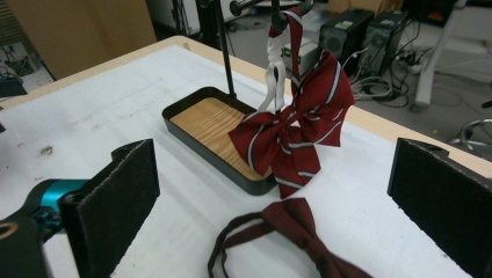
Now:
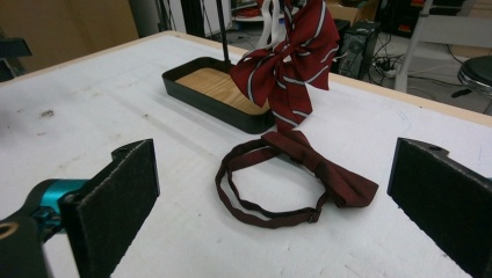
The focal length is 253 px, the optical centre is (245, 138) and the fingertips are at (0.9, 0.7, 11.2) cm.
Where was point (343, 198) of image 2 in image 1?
out of view
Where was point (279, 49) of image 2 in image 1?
[284, 116]
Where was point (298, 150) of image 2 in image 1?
[300, 235]
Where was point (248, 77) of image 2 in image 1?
[249, 142]
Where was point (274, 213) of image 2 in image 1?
out of view
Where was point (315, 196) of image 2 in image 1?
out of view
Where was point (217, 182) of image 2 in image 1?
[209, 267]
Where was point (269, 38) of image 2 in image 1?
[274, 100]
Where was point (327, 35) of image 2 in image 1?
[342, 99]
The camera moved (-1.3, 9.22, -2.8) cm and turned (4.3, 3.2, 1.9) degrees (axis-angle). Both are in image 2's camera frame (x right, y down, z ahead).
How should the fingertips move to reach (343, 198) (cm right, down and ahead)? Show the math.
Match in image 1: out of view, so can't triangulate
Depth by eye: about 20.1 cm
Right of the camera = (x - centre x) * depth / focal length = (343 - 245) * 20.1 / 253 = 7.8 cm
Down from the camera = (y - centre y) * depth / focal length = (198 - 138) * 20.1 / 253 = 4.8 cm
Offset = (right, down, depth) - fingertips = (7.8, 4.8, 20.1) - (0.9, 0.7, 11.2) = (6.9, 4.1, 8.9) cm
Between the fingers? no
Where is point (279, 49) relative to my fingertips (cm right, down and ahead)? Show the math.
Match in image 1: (284, 116)
Lens distortion: small
With the camera's turn undone = (284, 116) rotated by (-4.3, -3.2, -1.9) degrees = (269, 134)
Parallax in y = 134 - 49 = 85 px
Pixels from centre = 134 - 138 = -4 px
Depth = (focal length * move down - pixels from centre * move ahead) / parallax = (253 * 9.22 - (-4) * (-2.8)) / 85 = (2332.66 - 11.2) / 85 = 2321.46 / 85 = 27.3 cm
Right of the camera = (x - centre x) * depth / focal length = (279 - 245) * 27.3 / 253 = 3.7 cm
Down from the camera = (y - centre y) * depth / focal length = (49 - 138) * 27.3 / 253 = -9.6 cm
Offset = (right, down, depth) - fingertips = (3.7, -9.6, 27.3) - (0.9, 0.7, 11.2) = (2.8, -10.3, 16.1) cm
Between the fingers? no
